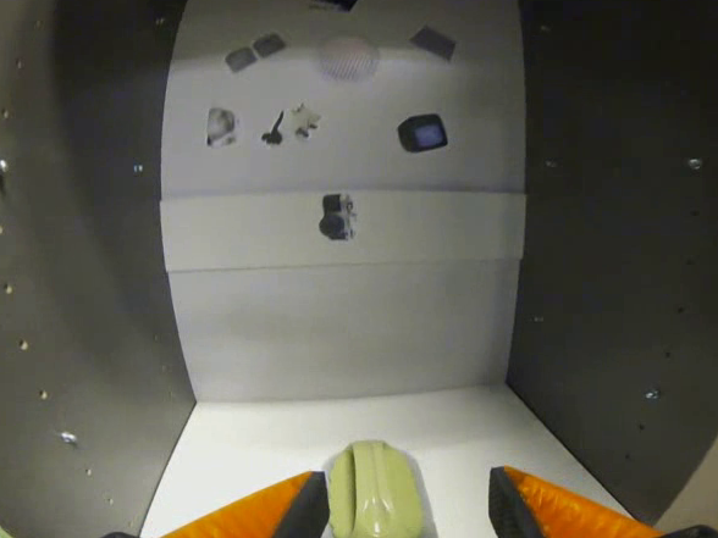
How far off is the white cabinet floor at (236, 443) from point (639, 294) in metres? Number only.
0.360
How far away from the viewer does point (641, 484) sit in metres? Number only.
0.172
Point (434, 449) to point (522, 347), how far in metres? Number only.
0.161
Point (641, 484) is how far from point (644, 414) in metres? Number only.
0.060
